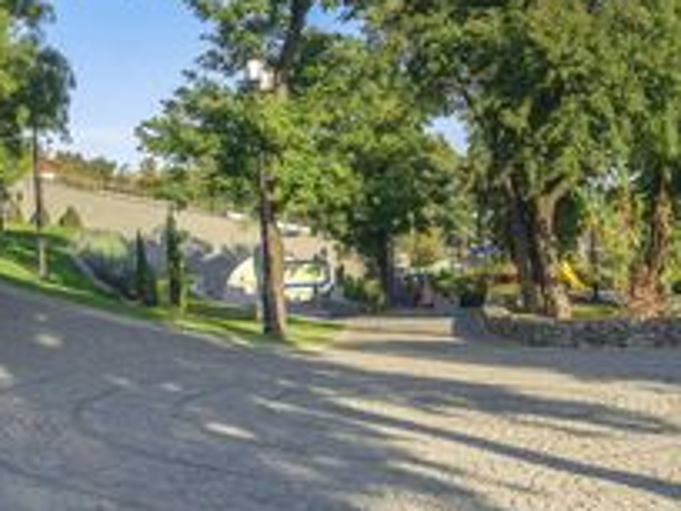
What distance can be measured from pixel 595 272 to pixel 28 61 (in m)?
24.9

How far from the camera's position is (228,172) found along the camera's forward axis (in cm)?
2982

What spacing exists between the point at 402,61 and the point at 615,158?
20.4 feet

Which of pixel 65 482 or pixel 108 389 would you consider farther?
pixel 108 389

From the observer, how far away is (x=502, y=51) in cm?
3145

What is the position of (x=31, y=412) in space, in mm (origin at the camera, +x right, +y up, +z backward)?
(-3604, -1887, -16909)

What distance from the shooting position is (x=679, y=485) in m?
11.3

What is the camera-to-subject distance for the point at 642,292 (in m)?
30.6

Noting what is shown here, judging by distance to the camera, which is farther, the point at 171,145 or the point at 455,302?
the point at 455,302

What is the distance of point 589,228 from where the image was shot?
140ft

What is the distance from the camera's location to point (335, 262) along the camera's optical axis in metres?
73.8

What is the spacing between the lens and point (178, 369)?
72.8ft

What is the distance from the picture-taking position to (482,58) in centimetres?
3195

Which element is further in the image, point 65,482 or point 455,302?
point 455,302

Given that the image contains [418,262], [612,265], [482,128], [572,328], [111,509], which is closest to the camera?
[111,509]

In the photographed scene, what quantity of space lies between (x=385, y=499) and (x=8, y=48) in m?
17.0

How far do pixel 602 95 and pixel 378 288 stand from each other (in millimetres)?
25075

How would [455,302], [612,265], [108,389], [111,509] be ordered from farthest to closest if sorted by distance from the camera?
[455,302]
[612,265]
[108,389]
[111,509]

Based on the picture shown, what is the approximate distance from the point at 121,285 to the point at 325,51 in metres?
17.3

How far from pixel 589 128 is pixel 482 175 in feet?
19.9

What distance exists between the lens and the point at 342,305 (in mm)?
53623

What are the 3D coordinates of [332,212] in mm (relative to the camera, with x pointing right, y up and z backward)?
(-139, 1642, -47844)

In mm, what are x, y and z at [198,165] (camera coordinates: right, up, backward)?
(-3070, 2115, -30269)
